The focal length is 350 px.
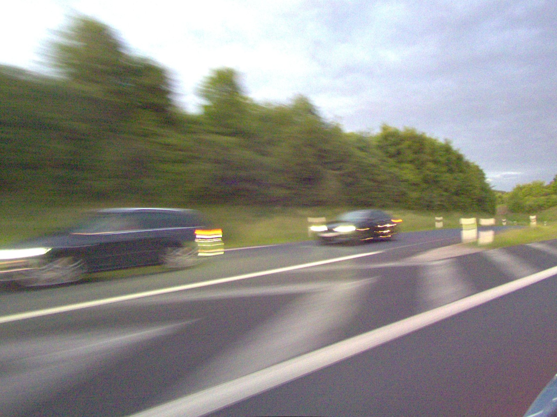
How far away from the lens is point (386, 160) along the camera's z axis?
37.7 m

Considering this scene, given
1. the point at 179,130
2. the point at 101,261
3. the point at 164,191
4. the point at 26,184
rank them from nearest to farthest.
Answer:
the point at 101,261, the point at 26,184, the point at 164,191, the point at 179,130

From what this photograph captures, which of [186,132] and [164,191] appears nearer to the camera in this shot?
[164,191]

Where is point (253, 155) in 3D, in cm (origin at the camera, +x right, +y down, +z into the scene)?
(-160, -331, 2249)

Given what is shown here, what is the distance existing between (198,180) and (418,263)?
1283cm

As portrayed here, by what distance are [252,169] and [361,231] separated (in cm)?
1009

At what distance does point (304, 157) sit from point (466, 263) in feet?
56.6

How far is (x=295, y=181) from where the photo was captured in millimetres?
24220

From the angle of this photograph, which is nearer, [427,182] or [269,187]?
[269,187]

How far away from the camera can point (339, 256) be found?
10.4 metres

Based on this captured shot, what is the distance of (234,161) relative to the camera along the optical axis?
2049cm

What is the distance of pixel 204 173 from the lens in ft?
61.3

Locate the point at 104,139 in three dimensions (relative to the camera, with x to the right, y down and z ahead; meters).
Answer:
(-8.52, -3.27, 17.24)

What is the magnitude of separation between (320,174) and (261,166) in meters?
5.78

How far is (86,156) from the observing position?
16.6 m

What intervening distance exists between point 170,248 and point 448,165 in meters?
51.3

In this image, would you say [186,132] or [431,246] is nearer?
[431,246]

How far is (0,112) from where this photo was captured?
43.9ft

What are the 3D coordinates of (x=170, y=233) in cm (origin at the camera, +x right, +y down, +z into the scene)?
(-252, 56, 816)

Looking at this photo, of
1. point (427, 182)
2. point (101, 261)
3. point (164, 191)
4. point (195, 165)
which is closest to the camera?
point (101, 261)

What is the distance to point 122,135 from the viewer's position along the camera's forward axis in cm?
1831

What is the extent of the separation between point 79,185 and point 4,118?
362cm

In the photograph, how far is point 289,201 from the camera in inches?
936
